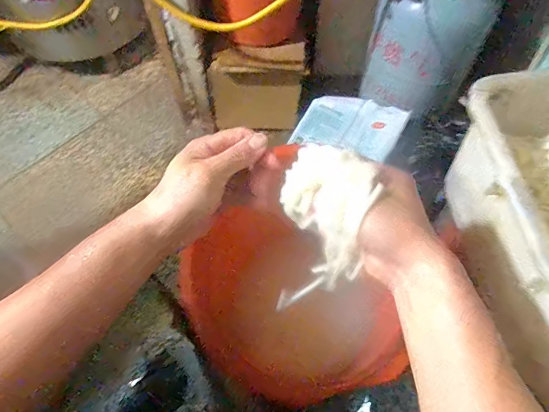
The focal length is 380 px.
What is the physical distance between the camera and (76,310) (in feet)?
1.052

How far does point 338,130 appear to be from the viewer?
1148 mm

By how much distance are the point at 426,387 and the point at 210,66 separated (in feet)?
3.486

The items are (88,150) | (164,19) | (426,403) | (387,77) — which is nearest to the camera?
(426,403)

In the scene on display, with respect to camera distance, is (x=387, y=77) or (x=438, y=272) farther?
(x=387, y=77)

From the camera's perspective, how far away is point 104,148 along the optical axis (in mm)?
1386

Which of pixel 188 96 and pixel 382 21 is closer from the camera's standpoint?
pixel 382 21

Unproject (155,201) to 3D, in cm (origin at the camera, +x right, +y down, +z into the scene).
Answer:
(-10.4, -0.4, 33.3)

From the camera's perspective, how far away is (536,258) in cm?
34.4

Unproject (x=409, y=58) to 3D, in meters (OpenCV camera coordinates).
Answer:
(0.405, -0.441, 1.120)

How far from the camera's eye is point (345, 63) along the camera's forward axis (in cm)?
117.7

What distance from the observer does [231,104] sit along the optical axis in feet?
4.106

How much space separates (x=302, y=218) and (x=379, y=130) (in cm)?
88.5

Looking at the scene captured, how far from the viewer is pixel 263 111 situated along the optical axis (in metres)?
1.279

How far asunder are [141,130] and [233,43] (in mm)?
570

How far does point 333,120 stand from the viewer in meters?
1.151

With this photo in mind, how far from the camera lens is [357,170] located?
0.319 meters

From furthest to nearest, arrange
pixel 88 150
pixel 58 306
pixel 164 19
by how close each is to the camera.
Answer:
pixel 88 150
pixel 164 19
pixel 58 306

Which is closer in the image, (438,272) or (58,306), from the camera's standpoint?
(438,272)

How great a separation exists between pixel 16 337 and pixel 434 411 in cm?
32.7

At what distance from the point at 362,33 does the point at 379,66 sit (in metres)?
0.108

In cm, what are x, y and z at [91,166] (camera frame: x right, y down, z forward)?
(-62.5, -13.6, 130.2)

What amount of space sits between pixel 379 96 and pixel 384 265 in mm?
979
